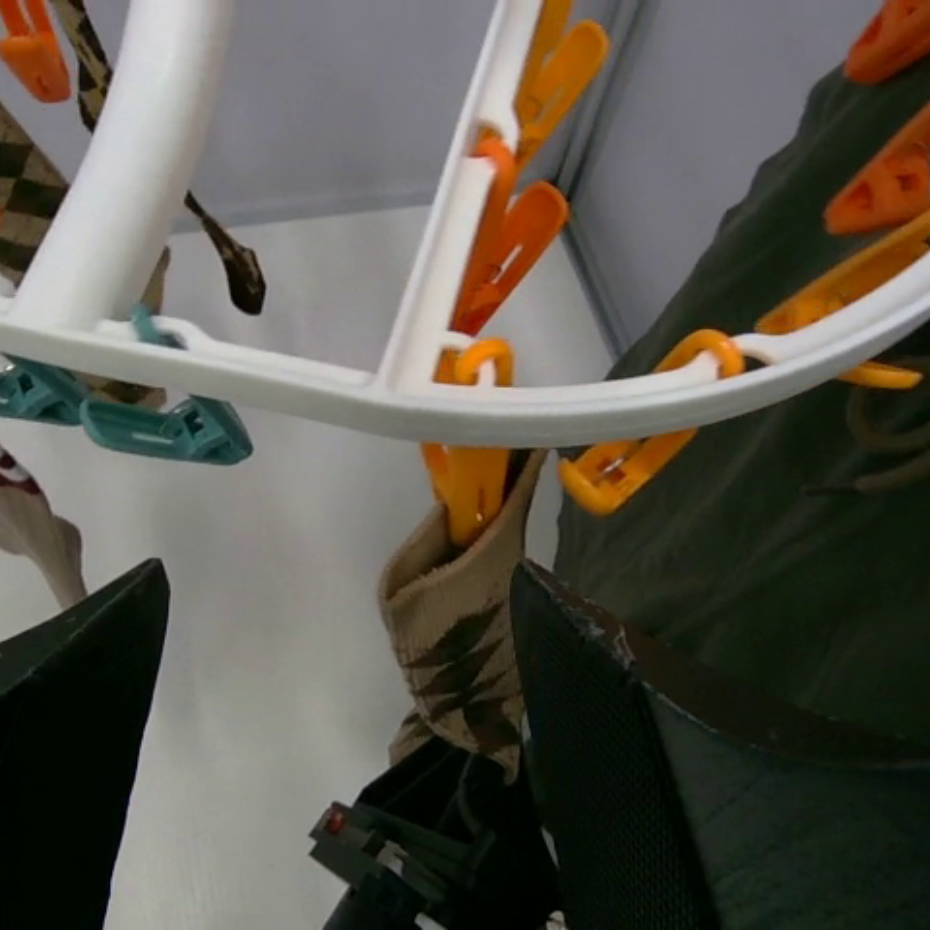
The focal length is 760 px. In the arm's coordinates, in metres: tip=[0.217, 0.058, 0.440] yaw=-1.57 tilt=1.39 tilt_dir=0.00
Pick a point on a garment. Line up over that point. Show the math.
Garment: pixel (781, 543)
Where the gripper would land: (334, 811)
Gap right in the image ~ 0.158 m
Gap up in the image ~ 0.054 m
Image right, in the arm's axes = (cos(yaw), sin(yaw)) = (cos(-1.57), sin(-1.57)) = (0.001, -1.000)
Image up, in the arm's axes = (-sin(yaw), cos(yaw)) = (1.000, 0.001)
Move = gap right * image right + gap up * image up = 0.158 * (0.001, -1.000) + 0.054 * (1.000, 0.001) = (0.054, -0.158) m
Target = tip + move = (0.217, 0.058) + (0.054, -0.158) = (0.271, -0.100) m
Length of the move = sqrt(0.054**2 + (-0.158)**2) = 0.167 m
Lined up already (within 0.02 m)? 0.167 >= 0.02, so no
